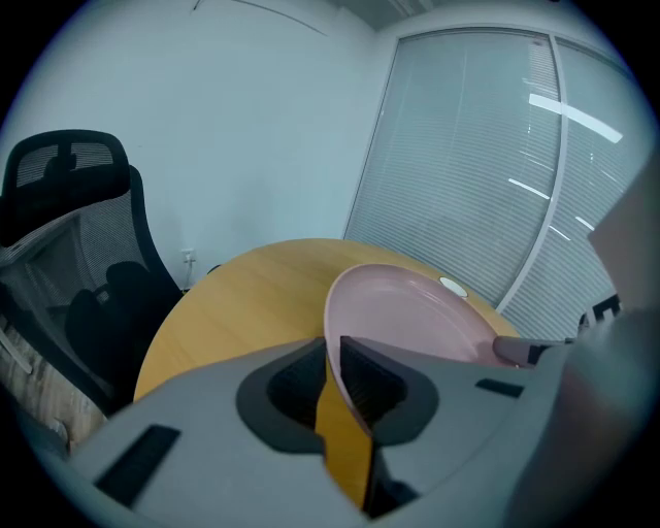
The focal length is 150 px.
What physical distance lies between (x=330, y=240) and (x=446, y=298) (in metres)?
0.459

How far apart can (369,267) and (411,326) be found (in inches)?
3.48

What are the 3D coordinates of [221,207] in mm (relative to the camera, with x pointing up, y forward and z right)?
(338, 790, -661)

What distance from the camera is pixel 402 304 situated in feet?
0.607

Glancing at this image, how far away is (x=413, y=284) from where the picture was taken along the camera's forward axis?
0.209 meters

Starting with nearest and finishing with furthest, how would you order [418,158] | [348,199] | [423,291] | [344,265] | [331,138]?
[423,291] → [344,265] → [418,158] → [331,138] → [348,199]

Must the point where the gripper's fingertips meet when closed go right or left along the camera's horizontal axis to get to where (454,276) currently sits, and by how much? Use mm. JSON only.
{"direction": "right", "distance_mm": 589}

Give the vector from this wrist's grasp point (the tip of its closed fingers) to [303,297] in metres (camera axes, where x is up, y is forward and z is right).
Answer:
(-0.009, 0.168, -0.058)

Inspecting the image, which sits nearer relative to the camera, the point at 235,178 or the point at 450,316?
the point at 450,316

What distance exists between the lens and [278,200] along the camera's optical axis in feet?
3.035

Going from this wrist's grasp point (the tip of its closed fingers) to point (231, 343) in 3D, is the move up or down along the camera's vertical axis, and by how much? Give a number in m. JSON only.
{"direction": "down", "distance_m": 0.049}

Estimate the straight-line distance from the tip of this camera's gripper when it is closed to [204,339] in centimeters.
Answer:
18.4

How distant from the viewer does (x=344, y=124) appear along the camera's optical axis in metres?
0.817

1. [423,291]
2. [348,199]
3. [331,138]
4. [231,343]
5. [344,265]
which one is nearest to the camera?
[231,343]

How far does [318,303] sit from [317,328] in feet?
0.184

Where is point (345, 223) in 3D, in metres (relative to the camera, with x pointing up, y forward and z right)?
(0.307, 1.148, 0.112)

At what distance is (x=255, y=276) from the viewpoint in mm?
294

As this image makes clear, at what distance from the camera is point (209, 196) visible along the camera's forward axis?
2.369ft

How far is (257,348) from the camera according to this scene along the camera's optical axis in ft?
0.562

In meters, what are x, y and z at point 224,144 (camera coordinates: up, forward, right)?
(0.651, 0.622, -0.583)

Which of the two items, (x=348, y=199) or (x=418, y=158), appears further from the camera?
(x=348, y=199)

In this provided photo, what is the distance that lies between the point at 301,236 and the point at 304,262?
732 millimetres

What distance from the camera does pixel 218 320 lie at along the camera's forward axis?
0.187 meters

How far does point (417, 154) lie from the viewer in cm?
69.0

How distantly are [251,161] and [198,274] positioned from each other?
2.728ft

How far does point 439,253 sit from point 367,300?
0.728 meters

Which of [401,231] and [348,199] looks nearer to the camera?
[401,231]
